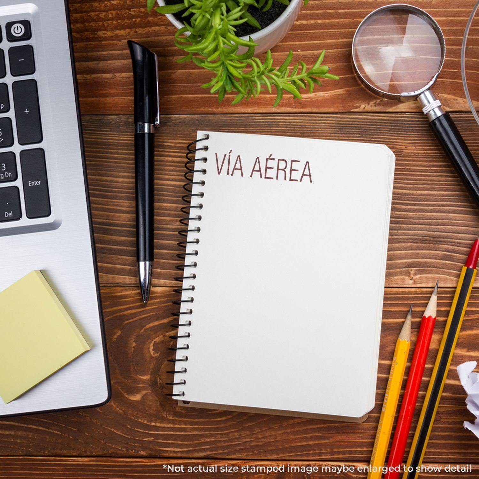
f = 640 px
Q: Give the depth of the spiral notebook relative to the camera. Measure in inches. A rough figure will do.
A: Estimated at 14 inches.
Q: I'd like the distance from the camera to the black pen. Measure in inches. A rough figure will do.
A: 14 inches.
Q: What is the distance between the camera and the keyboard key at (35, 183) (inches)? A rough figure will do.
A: About 13 inches from the camera.
